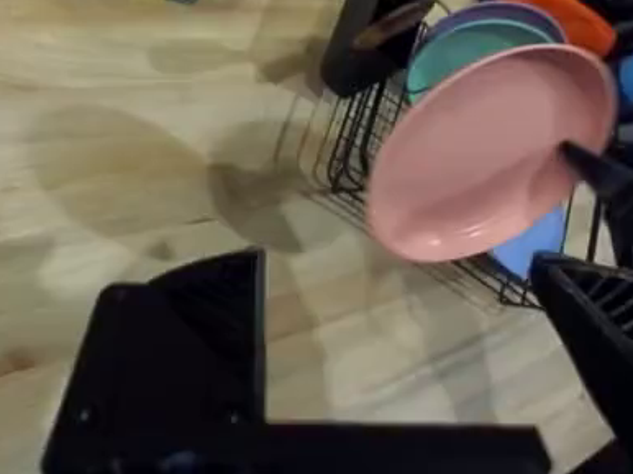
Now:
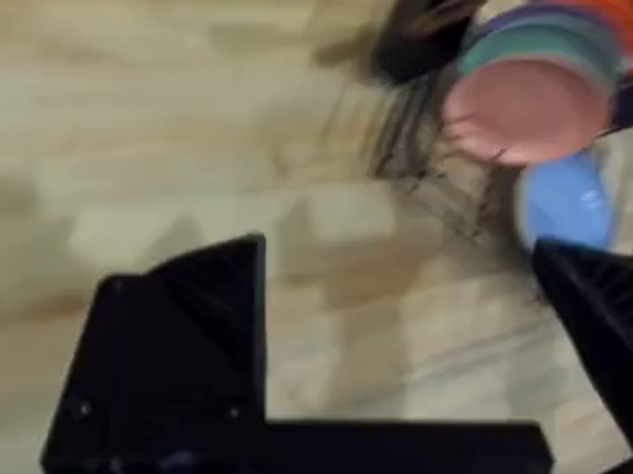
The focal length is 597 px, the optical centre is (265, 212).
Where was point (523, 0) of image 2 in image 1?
[469, 0]
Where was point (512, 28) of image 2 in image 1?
[460, 30]
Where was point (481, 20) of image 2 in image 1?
[429, 23]
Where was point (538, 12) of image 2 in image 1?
[484, 11]
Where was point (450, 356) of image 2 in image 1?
[419, 363]
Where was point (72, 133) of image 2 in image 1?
[13, 171]
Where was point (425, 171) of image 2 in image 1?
hidden
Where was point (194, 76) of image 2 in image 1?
[140, 100]
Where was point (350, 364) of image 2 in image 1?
[320, 383]
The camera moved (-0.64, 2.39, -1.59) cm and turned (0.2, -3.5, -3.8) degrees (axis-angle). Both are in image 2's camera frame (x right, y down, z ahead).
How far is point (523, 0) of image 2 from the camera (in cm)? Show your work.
Same point in image 1: (469, 0)
Lens distortion: small
Corrected for the turn = (469, 0) rotated by (-0.2, 3.5, 3.8) degrees = (524, 13)
Shift in y = 13 - 0 = 13 px
Pixels from centre = 13 - 212 = -199 px
Depth = (focal length * move down - pixels from centre * move ahead) / shift = (597 * 2.39 - (-199) * (-1.59)) / 13 = (1426.83 - 316.41) / 13 = 1110.42 / 13 = 85.4 cm
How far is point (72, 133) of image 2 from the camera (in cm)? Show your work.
Same point in image 1: (13, 171)
Lens distortion: small
Corrected for the turn = (13, 171) rotated by (-0.2, 3.5, 3.8) degrees = (58, 159)
Shift in y = 159 - 133 = 26 px
Pixels from centre = 159 - 212 = -53 px
Depth = (focal length * move down - pixels from centre * move ahead) / shift = (597 * 2.39 - (-53) * (-1.59)) / 26 = (1426.83 - 84.27) / 26 = 1342.56 / 26 = 51.6 cm
